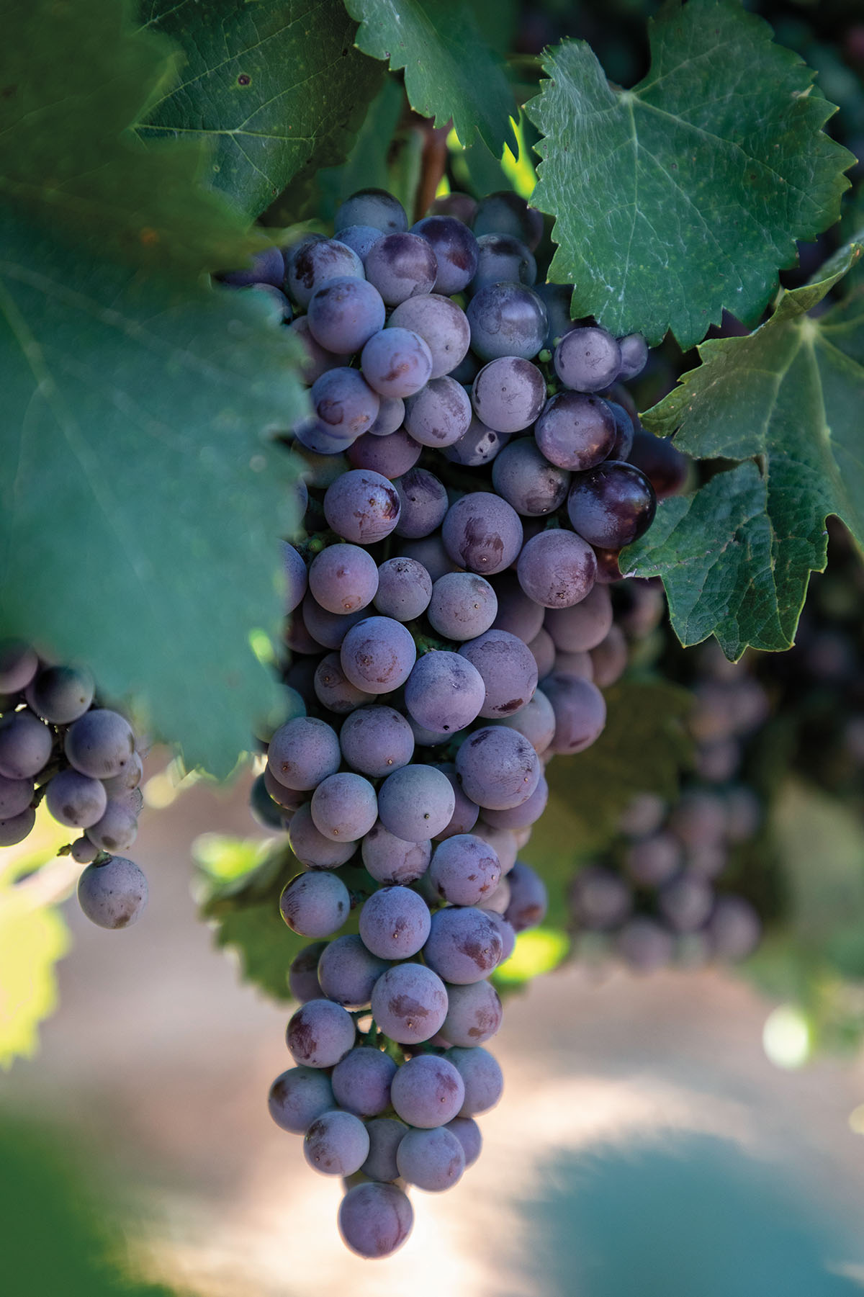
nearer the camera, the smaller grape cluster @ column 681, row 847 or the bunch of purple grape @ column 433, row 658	bunch of purple grape
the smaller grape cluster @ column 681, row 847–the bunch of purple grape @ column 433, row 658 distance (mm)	248
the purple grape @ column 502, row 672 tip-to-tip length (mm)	15
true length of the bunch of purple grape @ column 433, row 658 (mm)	184
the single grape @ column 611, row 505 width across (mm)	16
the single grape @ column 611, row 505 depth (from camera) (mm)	266
